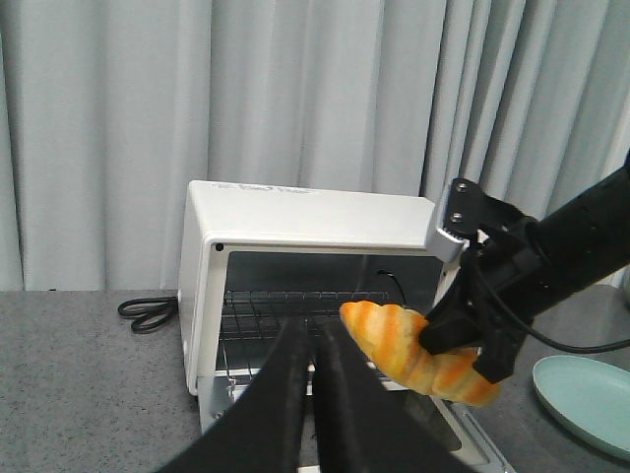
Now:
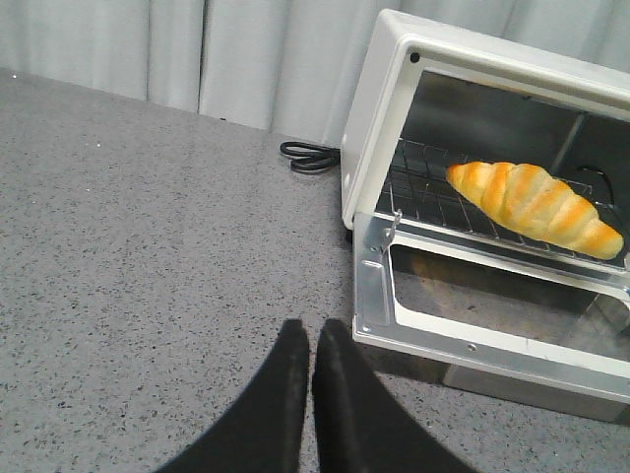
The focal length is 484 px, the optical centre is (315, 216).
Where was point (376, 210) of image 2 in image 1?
[216, 368]
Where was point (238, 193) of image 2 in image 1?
[80, 381]
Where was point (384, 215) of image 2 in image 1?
[224, 371]
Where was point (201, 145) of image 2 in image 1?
[32, 331]
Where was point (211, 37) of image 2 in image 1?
[26, 220]
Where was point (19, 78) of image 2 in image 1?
out of view
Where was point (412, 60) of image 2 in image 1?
[218, 249]
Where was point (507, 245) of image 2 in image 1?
hidden
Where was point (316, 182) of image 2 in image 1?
[159, 340]
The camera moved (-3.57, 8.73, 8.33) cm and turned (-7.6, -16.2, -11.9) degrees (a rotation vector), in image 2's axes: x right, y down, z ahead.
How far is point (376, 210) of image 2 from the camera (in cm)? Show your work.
Match in image 1: (216, 368)
Lens distortion: small
With the camera's turn undone = (216, 368) rotated by (7.6, 16.2, 11.9) degrees = (333, 289)
Shift in y = 289 - 210 = 79 px
Pixels from centre = 289 - 216 = 73 px
Depth = (focal length · move down - pixels from centre · move ahead) / shift = (484 · 8.73 - 73 · 8.33) / 79 = (4225.32 - 608.09) / 79 = 3617.23 / 79 = 45.8 cm
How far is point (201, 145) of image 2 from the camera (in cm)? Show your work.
Match in image 1: (32, 331)
Lens distortion: small
With the camera's turn undone = (32, 331) rotated by (7.6, 16.2, 11.9) degrees = (187, 216)
Shift in y = 216 - 145 = 71 px
Pixels from centre = 216 - 216 = 0 px
Depth = (focal length · move down - pixels from centre · move ahead) / shift = (484 · 8.73 - 0 · 8.33) / 71 = (4225.32 - 0) / 71 = 4225.32 / 71 = 59.5 cm
